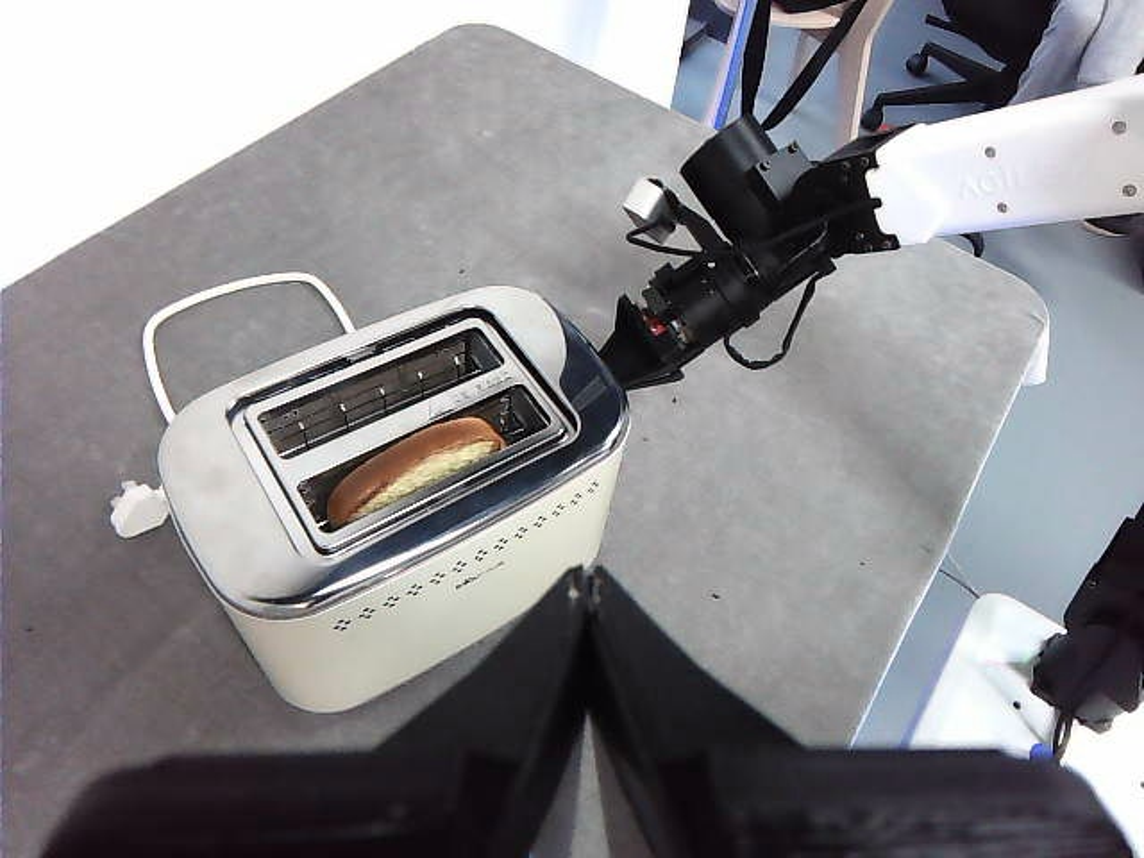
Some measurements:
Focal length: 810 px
- Can I get the width of the toaster?
- 24.3 cm
- How long is the bread, as best you can tell?
- 9.7 cm
- Please estimate how far the brown crust @ (370, 478) lies from the bread @ (438, 451).
- 3.8 cm
- Can you tell how far the bread is from the camera?
- 43.6 cm
